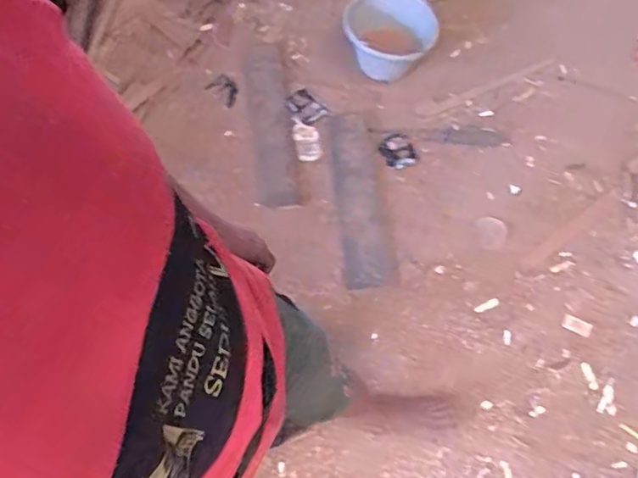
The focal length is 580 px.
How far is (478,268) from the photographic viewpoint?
1.610m

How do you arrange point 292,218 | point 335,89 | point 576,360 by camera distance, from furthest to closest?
point 335,89 > point 292,218 > point 576,360

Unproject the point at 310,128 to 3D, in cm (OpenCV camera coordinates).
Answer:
(-2.5, -34.6, 182.0)

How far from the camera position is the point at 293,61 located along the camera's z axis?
194.3 centimetres

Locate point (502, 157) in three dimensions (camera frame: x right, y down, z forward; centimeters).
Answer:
(55.0, -24.5, 174.6)

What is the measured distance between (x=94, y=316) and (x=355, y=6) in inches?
70.82

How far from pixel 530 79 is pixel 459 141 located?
38.1 centimetres

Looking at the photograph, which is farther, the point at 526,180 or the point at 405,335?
the point at 526,180

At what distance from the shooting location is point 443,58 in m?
1.909

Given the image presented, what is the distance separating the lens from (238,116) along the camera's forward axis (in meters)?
1.890

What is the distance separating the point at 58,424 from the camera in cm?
25.6

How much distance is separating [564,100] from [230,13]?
3.891ft

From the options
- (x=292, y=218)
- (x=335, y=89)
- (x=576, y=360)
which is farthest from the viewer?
(x=335, y=89)

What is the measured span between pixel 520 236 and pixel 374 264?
428 mm

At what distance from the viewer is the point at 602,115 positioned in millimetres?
1866

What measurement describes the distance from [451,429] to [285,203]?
76.9 cm

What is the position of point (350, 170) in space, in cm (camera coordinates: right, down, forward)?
(9.5, -20.4, 173.9)

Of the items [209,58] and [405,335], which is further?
[209,58]

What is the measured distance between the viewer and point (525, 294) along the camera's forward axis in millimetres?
1582

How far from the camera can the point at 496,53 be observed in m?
1.938

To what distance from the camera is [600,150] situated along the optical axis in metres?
1.785

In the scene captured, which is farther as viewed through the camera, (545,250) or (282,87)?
(282,87)

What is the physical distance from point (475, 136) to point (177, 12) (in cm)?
119.1
